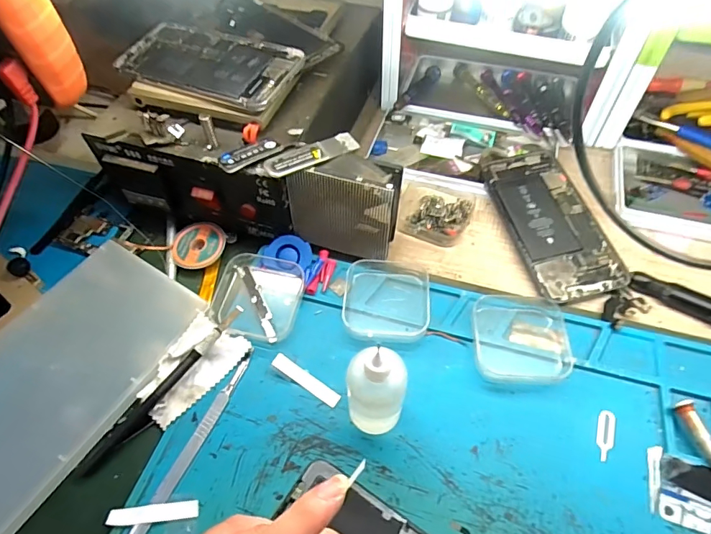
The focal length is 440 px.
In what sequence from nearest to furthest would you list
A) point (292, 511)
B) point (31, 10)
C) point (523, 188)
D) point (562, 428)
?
1. point (292, 511)
2. point (31, 10)
3. point (562, 428)
4. point (523, 188)

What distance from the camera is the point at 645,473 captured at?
26.9cm

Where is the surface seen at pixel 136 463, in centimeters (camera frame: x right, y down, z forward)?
(-13.7, 12.3, 27.8)

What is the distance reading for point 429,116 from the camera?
1.551 ft

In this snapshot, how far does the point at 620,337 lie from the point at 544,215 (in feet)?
0.374

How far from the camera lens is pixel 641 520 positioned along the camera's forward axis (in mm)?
256

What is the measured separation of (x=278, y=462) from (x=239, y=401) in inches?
1.95

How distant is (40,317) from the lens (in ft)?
1.000

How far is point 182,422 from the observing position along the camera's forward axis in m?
0.291

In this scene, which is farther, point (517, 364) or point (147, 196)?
point (147, 196)

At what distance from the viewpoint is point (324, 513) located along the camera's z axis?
0.616ft

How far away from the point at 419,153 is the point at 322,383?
0.251 metres

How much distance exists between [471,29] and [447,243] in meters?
0.199

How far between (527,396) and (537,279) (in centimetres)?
9.5

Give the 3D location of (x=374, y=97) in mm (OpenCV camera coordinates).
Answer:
(21, -182, 477)

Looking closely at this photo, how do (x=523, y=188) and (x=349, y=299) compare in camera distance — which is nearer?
(x=349, y=299)

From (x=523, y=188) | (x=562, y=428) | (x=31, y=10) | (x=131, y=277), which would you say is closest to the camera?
(x=31, y=10)

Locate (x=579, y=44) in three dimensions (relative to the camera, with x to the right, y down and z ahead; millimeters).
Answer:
(188, -187, 374)

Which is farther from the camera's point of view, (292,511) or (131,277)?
(131,277)

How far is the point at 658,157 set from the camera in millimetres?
426

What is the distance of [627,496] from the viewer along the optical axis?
0.263m

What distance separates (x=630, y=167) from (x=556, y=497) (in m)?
0.320

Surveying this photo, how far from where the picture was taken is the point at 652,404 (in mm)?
292
